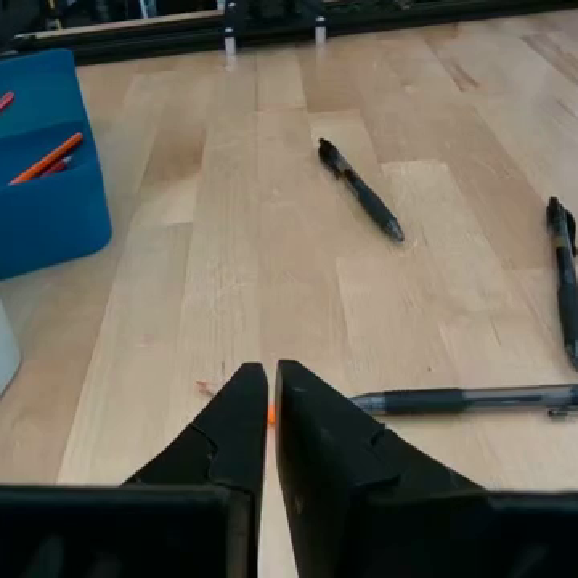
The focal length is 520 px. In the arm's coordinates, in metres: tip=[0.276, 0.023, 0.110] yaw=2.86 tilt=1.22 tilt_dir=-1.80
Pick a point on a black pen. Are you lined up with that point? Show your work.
Black pen: pixel (331, 154)
Where the gripper would land if it went straight down: below the picture
Gap right in the picture ≈ 0.059 m
Gap up in the picture ≈ 0.302 m
Picture right, in the arm's axes = (cos(yaw), sin(yaw)) = (cos(2.86), sin(2.86)) = (-0.961, 0.278)
Picture up, in the arm's axes = (-sin(yaw), cos(yaw)) = (-0.278, -0.961)
Move = gap right × picture right + gap up × picture up = 0.059 × (-0.961, 0.278) + 0.302 × (-0.278, -0.961) = (-0.141, -0.274) m
New position = tip + move = (0.276, 0.023) + (-0.141, -0.274) = (0.135, -0.251) m
Length of the move = √((-0.141)² + (-0.274)²) = 0.308 m
Lined up (within 0.02 m)? 0.308 ≥ 0.02, so no
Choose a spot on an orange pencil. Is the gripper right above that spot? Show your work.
Orange pencil: pixel (66, 150)
Where the gripper would land if it went straight down: below the picture
Gap right in the picture ≈ -0.165 m
Gap up in the picture ≈ 0.360 m
Picture right, in the arm's axes = (cos(yaw), sin(yaw)) = (cos(2.86), sin(2.86)) = (-0.961, 0.278)
Picture up, in the arm's axes = (-sin(yaw), cos(yaw)) = (-0.278, -0.961)
Move = gap right × picture right + gap up × picture up = -0.165 × (-0.961, 0.278) + 0.360 × (-0.278, -0.961) = (0.058, -0.392) m
New position = tip + move = (0.276, 0.023) + (0.058, -0.392) = (0.334, -0.369) m
Length of the move = √(0.058² + (-0.392)²) = 0.396 m
Lined up (within 0.02 m)? 0.396 ≥ 0.02, so no
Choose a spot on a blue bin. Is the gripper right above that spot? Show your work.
Blue bin: pixel (37, 219)
Where the gripper would land if it went straight down: below the picture
Gap right in the picture ≈ -0.139 m
Gap up in the picture ≈ 0.208 m
Picture right, in the arm's axes = (cos(yaw), sin(yaw)) = (cos(2.86), sin(2.86)) = (-0.961, 0.278)
Picture up, in the arm's axes = (-sin(yaw), cos(yaw)) = (-0.278, -0.961)
Move = gap right × picture right + gap up × picture up = -0.139 × (-0.961, 0.278) + 0.208 × (-0.278, -0.961) = (0.076, -0.239) m
New position = tip + move = (0.276, 0.023) + (0.076, -0.239) = (0.352, -0.216) m
Length of the move = √(0.076² + (-0.239)²) = 0.251 m
Lined up (within 0.02 m)? 0.251 ≥ 0.02, so no
